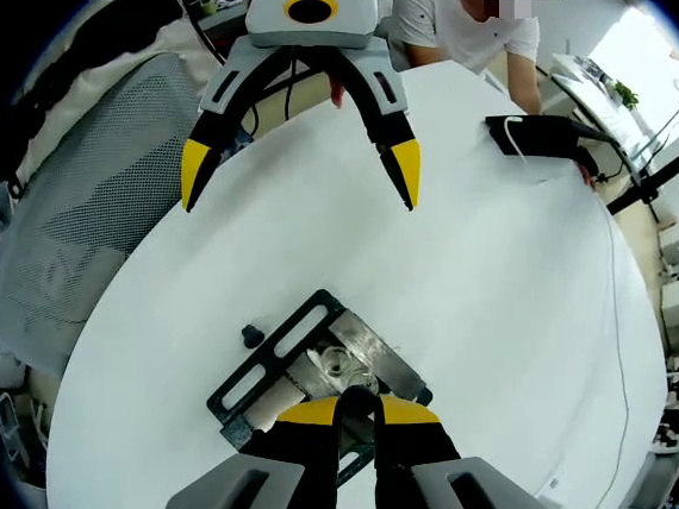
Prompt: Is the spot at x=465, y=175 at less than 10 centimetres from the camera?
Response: No

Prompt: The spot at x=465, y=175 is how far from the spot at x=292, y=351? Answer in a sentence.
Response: The real-world distance between the spot at x=292, y=351 and the spot at x=465, y=175 is approximately 26.5 centimetres.

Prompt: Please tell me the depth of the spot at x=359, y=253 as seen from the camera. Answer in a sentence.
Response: Relative to the camera, the spot at x=359, y=253 sits at a depth of 22.4 centimetres.

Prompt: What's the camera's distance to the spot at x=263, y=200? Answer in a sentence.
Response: Relative to the camera, the spot at x=263, y=200 sits at a depth of 23.9 centimetres.

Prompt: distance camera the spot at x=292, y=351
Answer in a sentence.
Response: Along the camera's viewing axis, the spot at x=292, y=351 is 19.2 centimetres out.

